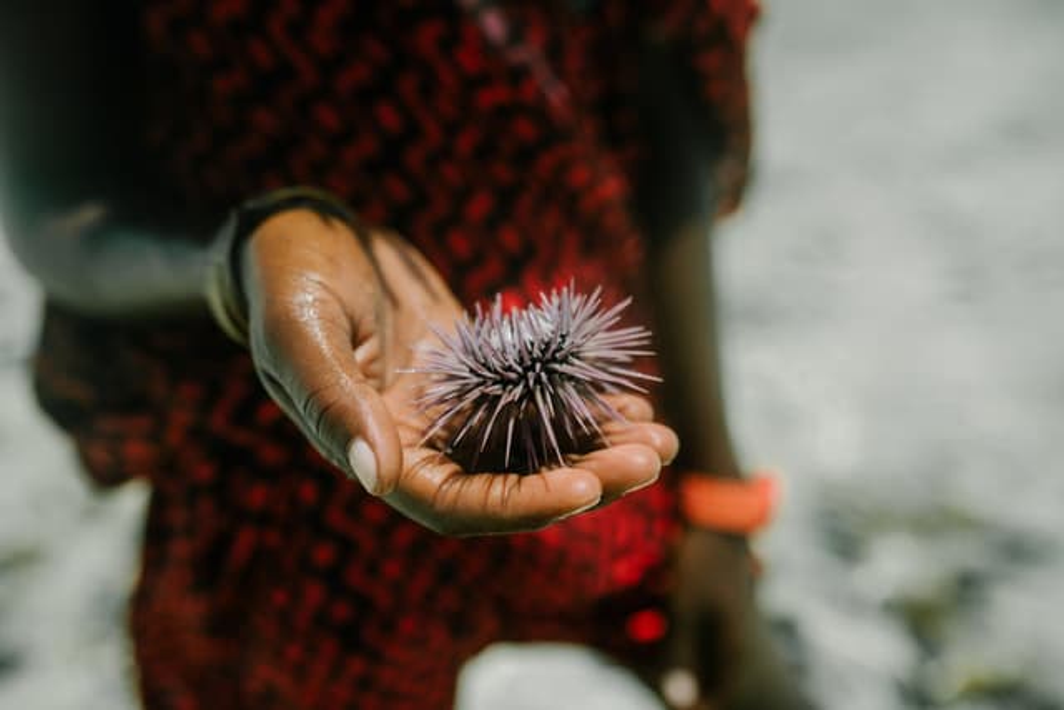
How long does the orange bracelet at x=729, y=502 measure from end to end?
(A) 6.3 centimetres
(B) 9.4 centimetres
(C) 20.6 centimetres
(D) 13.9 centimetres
A
